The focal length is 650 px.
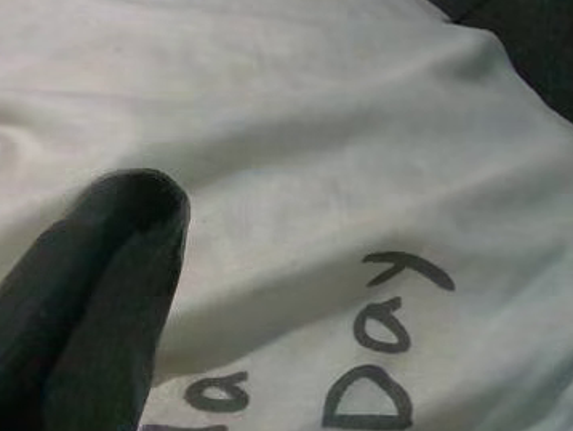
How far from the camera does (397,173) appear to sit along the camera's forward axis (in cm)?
20.1

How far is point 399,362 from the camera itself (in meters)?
0.17

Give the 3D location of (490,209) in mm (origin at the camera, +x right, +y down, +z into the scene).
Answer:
(64, -2, 198)

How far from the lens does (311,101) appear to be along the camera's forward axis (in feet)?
0.72

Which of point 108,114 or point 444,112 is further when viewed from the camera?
point 444,112

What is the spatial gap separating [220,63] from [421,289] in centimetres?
11.0

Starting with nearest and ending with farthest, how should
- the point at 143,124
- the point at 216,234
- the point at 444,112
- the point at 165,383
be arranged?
the point at 165,383, the point at 216,234, the point at 143,124, the point at 444,112

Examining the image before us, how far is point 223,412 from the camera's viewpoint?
0.516 feet

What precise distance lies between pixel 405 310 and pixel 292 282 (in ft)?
0.10

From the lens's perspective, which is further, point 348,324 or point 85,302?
point 348,324

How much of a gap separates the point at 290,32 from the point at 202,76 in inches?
2.06

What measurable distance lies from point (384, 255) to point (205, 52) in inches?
4.20

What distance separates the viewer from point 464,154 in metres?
0.21

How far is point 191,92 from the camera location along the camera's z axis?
0.705 feet

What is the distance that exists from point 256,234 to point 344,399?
49mm

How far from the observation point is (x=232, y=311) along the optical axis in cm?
16.5

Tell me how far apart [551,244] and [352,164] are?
66 millimetres

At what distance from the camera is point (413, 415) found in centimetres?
16.3

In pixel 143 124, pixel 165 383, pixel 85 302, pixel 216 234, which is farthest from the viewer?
pixel 143 124

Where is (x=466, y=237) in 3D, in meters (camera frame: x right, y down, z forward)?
(0.053, 0.007, 0.188)

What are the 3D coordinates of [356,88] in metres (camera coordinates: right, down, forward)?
(0.025, -0.045, 0.229)

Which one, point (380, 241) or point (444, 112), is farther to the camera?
point (444, 112)

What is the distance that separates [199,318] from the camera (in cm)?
16.4
